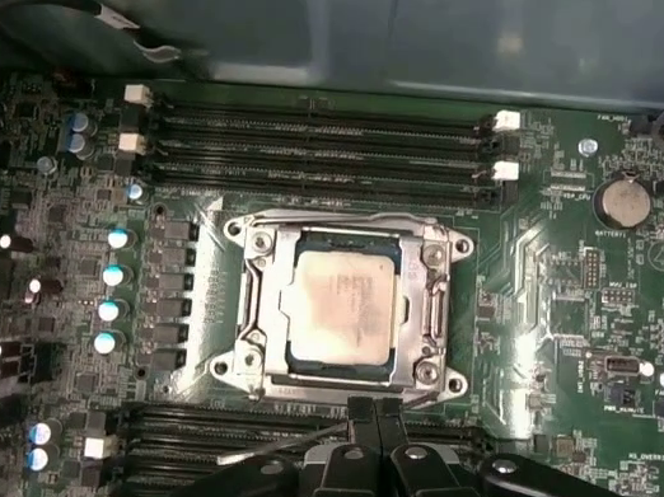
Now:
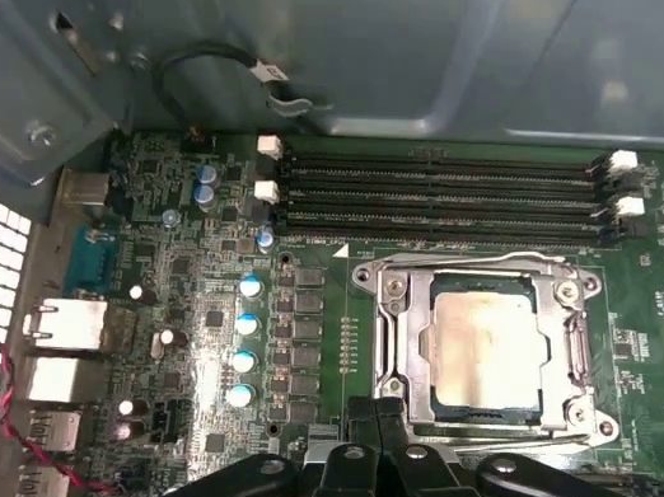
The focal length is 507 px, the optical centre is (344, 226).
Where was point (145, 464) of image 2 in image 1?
[22, 400]
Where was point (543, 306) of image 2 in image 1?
[407, 268]
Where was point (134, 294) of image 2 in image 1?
[3, 244]
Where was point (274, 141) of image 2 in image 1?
[141, 90]
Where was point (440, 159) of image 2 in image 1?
[322, 111]
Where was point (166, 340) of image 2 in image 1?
[34, 289]
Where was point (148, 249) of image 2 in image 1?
[24, 196]
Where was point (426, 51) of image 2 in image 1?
[275, 3]
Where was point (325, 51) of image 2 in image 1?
[169, 0]
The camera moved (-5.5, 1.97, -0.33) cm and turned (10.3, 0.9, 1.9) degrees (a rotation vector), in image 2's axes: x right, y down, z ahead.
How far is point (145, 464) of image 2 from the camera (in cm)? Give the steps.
In image 1: (22, 400)
Lens distortion: small
Corrected for the turn = (22, 400) rotated by (-10.3, -0.9, -1.9) degrees = (-10, 525)
Parallax in x = -10 − 145 = -155 px
Pixels from centre = -10 − 344 = -354 px
Depth = (focal length × move right − pixels from centre × move ahead) / parallax = (507 × (-5.5) − (-354) × (-0.33)) / (-155) = (-2788.5 − 116.82) / (-155) = -2905.32 / (-155) = 18.7 cm
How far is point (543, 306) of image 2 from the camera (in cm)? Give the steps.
In image 1: (407, 268)
Lens distortion: small
Corrected for the turn = (407, 268) rotated by (-10.3, -0.9, -1.9) degrees = (404, 360)
Parallax in x = 404 − 543 = -139 px
Pixels from centre = 404 − 344 = 60 px
Depth = (focal length × move right − pixels from centre × move ahead) / parallax = (507 × (-5.5) − 60 × (-0.33)) / (-139) = (-2788.5 − (-19.8)) / (-139) = -2768.7 / (-139) = 19.9 cm
